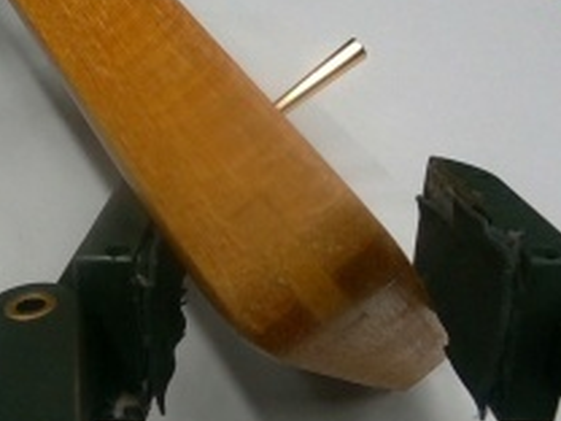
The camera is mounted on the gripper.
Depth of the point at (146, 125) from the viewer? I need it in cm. 8.5 cm.
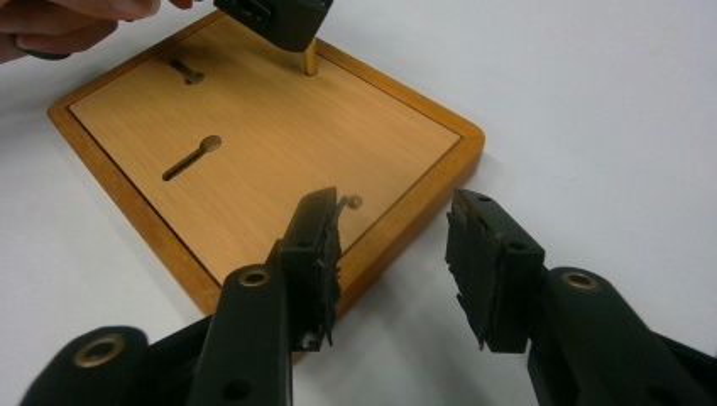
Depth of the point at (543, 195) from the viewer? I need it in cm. 15.2 cm.
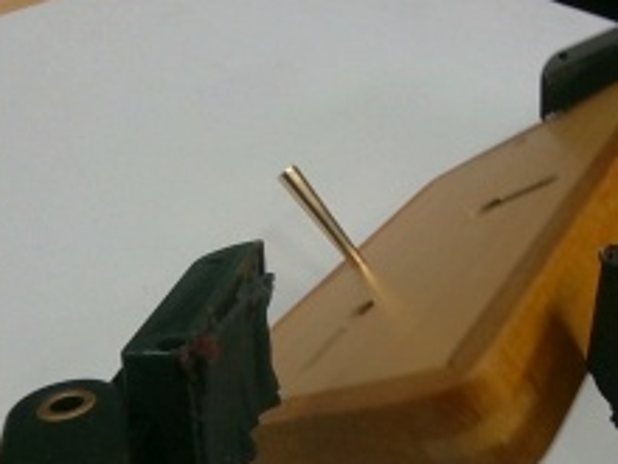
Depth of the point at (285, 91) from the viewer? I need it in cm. 35.0 cm.
